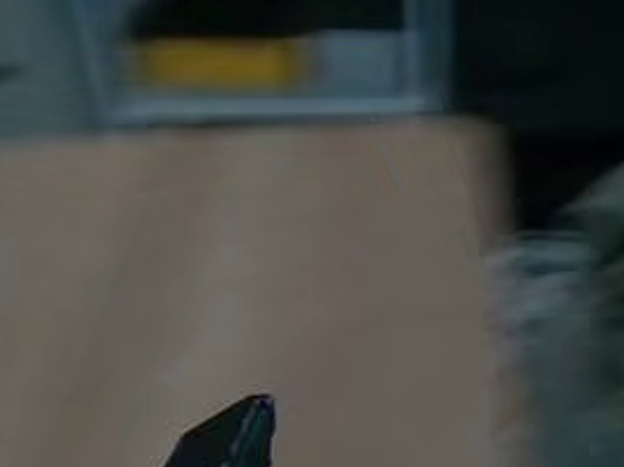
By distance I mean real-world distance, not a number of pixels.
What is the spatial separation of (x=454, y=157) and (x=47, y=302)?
0.638ft

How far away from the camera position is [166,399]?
13.88 inches

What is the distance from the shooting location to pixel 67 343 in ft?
1.260

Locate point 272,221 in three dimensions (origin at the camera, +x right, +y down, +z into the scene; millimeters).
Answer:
(-17, -5, 427)

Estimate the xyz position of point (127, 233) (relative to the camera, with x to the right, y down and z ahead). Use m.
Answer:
(-0.083, 0.001, 0.436)

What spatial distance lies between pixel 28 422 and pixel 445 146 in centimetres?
22.5

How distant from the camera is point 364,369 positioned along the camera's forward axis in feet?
1.141

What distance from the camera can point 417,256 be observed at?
1.291 ft

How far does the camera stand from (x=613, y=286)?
2.473 feet

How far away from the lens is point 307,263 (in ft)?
1.313

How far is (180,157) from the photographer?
0.478m

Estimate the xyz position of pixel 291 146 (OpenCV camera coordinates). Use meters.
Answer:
(-0.009, -0.043, 0.471)

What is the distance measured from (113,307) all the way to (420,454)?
6.02 inches

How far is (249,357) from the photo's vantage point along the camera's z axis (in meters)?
0.362

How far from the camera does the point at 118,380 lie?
364mm

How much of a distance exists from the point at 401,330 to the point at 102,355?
119 mm

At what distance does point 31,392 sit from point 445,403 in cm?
16.0
